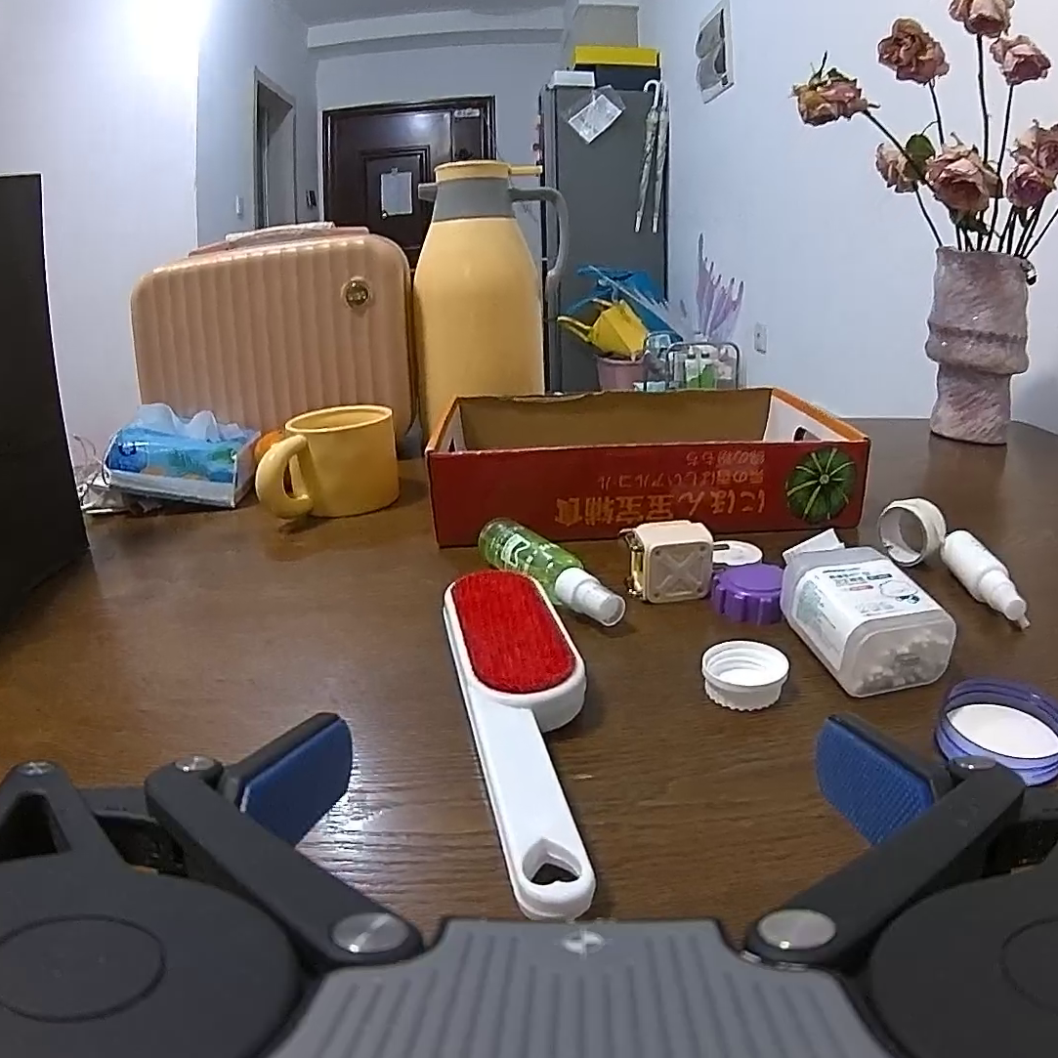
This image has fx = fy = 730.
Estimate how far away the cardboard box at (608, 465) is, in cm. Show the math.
Actual span ≈ 32.1 cm
Edges: (429, 472), (868, 457)
Apparent span = sqrt((868 - 429)^2 + (472 - 457)^2) = 439 px
Distance = focal length * actual span / apparent span = 730 * 32.1 / 439 = 53.4 cm
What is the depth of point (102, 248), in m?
2.340
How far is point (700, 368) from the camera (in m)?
2.255
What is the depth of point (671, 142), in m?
2.880
